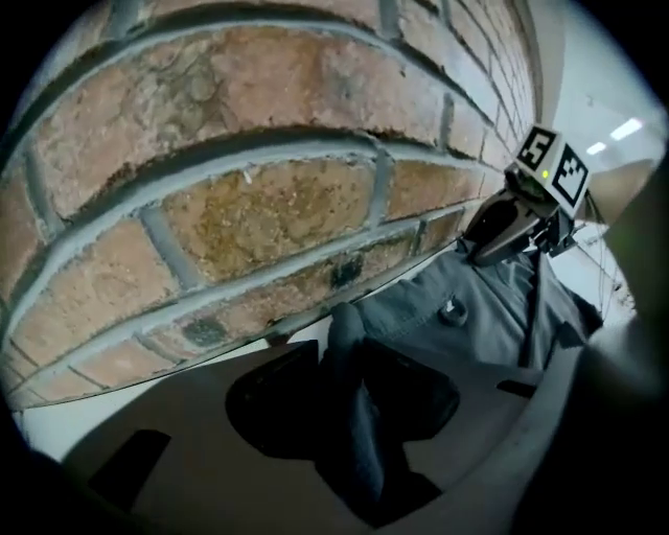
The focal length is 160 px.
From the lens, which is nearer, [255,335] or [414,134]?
[414,134]

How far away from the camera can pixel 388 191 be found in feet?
0.320

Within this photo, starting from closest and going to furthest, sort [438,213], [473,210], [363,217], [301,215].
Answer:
[301,215] → [363,217] → [438,213] → [473,210]

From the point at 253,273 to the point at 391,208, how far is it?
101mm

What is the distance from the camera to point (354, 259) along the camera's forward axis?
11.9 centimetres

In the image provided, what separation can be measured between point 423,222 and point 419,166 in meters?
0.061

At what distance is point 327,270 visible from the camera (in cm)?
10.9

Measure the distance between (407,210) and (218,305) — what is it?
14.9 centimetres

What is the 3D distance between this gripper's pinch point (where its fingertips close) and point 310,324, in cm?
3.3

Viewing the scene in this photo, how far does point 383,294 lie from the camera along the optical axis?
145 mm

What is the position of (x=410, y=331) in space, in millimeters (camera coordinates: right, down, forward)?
(59, 55, 117)

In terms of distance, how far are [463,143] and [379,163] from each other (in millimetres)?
124

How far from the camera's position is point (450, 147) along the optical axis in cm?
10.4

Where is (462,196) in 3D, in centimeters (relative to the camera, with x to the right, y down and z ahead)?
(16.6, -9.2, 16.8)

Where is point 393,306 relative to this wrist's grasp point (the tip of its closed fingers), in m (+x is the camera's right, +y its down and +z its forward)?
(0.041, -0.017, 0.023)

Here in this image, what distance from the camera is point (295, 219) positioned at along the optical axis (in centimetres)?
7.6

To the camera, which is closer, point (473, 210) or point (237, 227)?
point (237, 227)

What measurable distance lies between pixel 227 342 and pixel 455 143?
25.5cm

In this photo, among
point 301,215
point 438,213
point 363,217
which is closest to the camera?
point 301,215

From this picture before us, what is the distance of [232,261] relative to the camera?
0.069 metres

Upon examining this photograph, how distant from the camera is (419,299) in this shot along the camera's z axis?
0.136 m

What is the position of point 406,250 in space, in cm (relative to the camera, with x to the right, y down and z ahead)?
(7.0, -1.6, 15.6)

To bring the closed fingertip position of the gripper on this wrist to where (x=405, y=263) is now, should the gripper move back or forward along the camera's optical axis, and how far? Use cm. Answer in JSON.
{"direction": "forward", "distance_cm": 6.1}

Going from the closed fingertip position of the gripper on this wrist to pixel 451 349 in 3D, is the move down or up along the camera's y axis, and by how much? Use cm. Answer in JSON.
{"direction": "down", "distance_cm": 2.0}

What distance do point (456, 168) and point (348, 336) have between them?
0.626 feet

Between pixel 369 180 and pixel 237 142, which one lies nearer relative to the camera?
pixel 237 142

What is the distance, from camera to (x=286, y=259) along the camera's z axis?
3.40 inches
